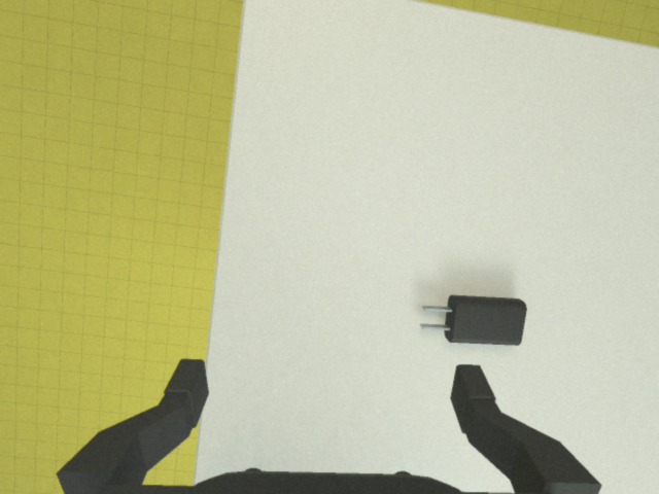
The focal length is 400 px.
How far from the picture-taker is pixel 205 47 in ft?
3.420

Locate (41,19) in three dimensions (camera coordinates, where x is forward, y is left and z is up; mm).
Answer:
(1007, 727, 576)

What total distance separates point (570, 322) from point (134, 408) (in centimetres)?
127.7

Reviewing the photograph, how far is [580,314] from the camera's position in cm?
27.9

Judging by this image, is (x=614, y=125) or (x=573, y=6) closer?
(x=614, y=125)

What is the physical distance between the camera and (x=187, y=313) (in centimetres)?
116.6

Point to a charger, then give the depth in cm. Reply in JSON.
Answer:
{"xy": [481, 320], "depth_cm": 25.8}

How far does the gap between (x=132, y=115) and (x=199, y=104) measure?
179 millimetres

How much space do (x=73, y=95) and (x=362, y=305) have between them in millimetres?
1127

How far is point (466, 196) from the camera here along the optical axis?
0.259 meters

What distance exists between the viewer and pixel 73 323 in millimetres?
1151

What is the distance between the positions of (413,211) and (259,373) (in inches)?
5.89

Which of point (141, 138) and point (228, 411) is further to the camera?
point (141, 138)

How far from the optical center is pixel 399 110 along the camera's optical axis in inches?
9.71

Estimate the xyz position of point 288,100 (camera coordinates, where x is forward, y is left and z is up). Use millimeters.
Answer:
(242, 25, 89)

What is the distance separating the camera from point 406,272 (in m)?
0.266

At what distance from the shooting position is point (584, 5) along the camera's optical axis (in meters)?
1.082

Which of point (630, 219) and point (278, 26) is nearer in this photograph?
point (278, 26)
